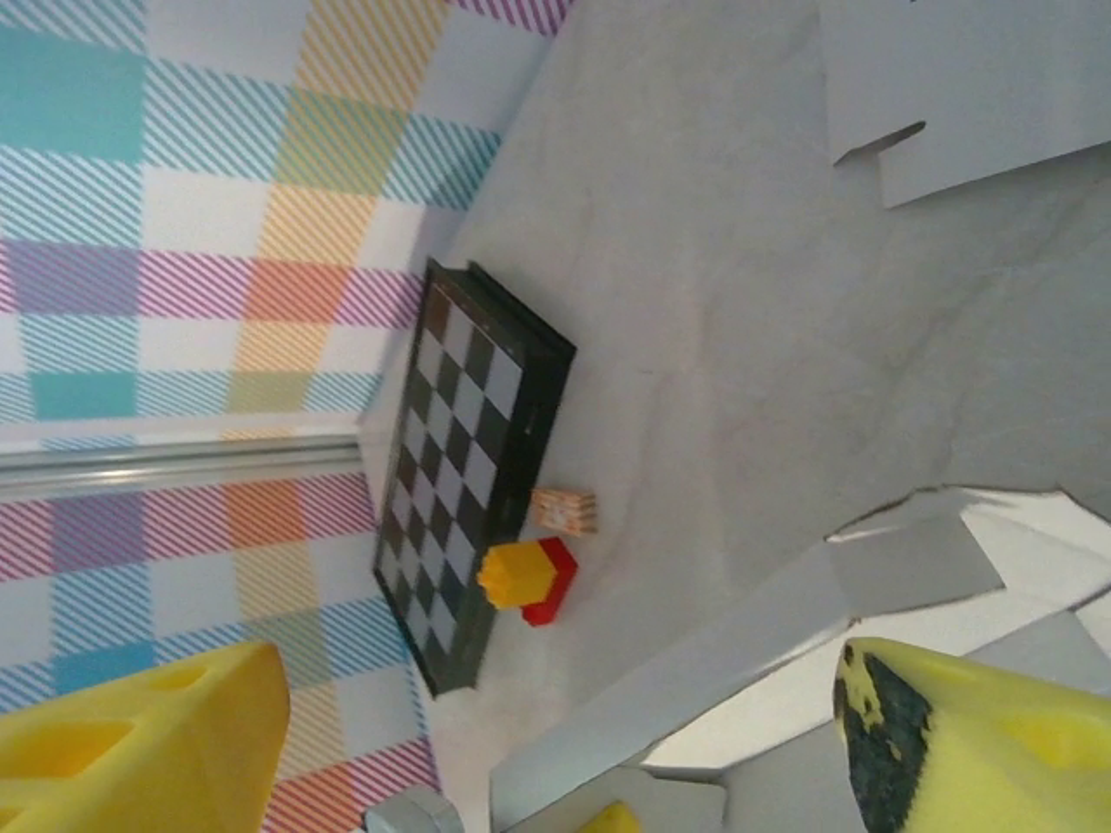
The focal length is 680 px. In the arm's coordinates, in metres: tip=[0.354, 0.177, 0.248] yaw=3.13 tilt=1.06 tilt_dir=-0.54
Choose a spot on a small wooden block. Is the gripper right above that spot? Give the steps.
Small wooden block: at (568, 512)
Where the gripper would land: (995, 562)
Gap right in the image ≈ -0.315 m
Gap up in the image ≈ -0.030 m (measured parallel to the ground, though from here the point appears above the landing spot)
Image right, in the arm's axes = (cos(yaw), sin(yaw)) = (cos(3.13), sin(3.13)) = (-1.000, 0.012)
Image up, in the arm's axes = (-sin(yaw), cos(yaw)) = (-0.012, -1.000)
Move = gap right · image right + gap up · image up = -0.315 · (-1.000, 0.012) + (-0.030) · (-0.012, -1.000) = (0.315, 0.026) m
New position = tip + move = (0.354, 0.177) + (0.315, 0.026) = (0.669, 0.203) m
Length of the move = √(0.315² + 0.026²) = 0.316 m
Lined up (within 0.02 m)? 0.316 ≥ 0.02, so no
